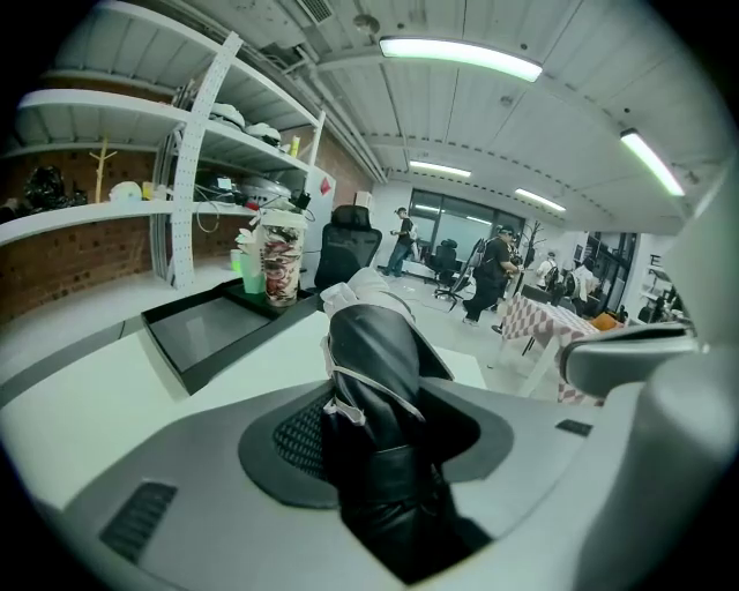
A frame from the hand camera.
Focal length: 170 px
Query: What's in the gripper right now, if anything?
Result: It appears to be holding or touching a folded black item with a thin light strap, likely an umbrella.
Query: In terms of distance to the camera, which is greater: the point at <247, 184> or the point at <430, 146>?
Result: the point at <430, 146>
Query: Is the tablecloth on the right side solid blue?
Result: No, it's checkered, reddish and white.
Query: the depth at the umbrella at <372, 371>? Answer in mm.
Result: approximately 91mm
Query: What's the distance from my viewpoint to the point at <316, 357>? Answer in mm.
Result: approximately 264mm
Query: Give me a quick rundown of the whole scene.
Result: A wrist-type camera looks out over a workshop or office with a white desk, a black tray and a patterned cup up front. White metal shelves stand against a brick wall on the left, and office chairs and several people are farther back. Long strip lights run across the white ceiling.
